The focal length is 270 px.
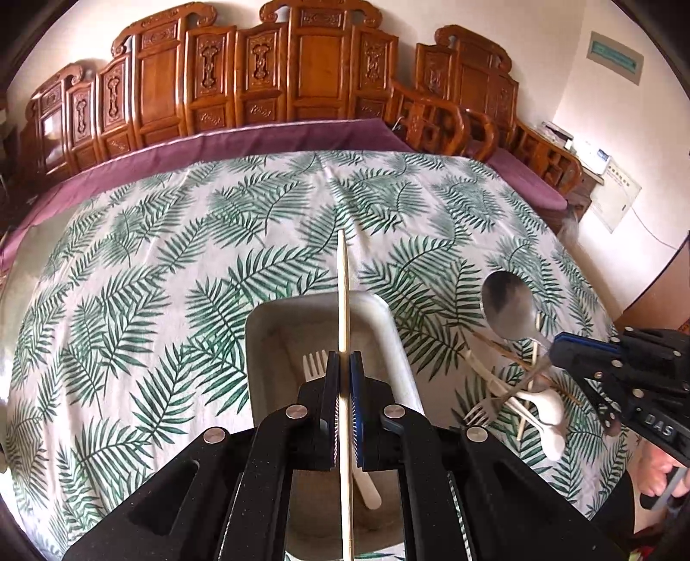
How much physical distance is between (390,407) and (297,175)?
451 mm

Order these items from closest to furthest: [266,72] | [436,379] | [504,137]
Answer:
[436,379]
[266,72]
[504,137]

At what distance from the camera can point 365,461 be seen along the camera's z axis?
6.4cm

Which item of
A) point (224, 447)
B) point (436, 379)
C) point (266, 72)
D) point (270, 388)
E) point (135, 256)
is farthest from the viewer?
point (266, 72)

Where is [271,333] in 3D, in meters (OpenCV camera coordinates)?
(-0.067, 0.036, 0.234)

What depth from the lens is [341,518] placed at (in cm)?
16.0

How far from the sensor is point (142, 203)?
363 millimetres

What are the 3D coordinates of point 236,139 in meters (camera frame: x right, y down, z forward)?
(-0.392, -0.560, 0.786)

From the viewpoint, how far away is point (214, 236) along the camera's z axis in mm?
330

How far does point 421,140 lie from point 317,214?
69.3 centimetres

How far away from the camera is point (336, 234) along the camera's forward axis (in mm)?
356

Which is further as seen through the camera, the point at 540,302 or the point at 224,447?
the point at 540,302

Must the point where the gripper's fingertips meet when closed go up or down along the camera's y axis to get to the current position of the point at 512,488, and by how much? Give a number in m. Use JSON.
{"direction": "down", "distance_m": 0.017}

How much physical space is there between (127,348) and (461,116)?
0.89m

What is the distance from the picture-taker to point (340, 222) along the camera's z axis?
1.219 feet

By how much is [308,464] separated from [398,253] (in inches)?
12.30

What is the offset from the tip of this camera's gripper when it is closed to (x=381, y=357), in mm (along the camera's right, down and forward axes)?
(35, 27, 120)

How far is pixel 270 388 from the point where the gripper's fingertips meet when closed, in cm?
12.3

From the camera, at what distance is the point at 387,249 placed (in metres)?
0.35

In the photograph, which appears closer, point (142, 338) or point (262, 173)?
point (142, 338)

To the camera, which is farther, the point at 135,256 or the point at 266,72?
the point at 266,72

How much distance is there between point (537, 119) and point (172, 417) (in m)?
2.18

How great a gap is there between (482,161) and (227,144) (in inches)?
34.24

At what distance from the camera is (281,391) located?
223 millimetres

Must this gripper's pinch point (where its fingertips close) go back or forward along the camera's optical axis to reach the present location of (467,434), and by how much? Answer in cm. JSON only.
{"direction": "back", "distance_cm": 6.5}

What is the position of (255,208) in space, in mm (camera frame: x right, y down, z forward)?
(-135, -130, 373)

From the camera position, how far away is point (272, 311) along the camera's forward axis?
0.724 feet
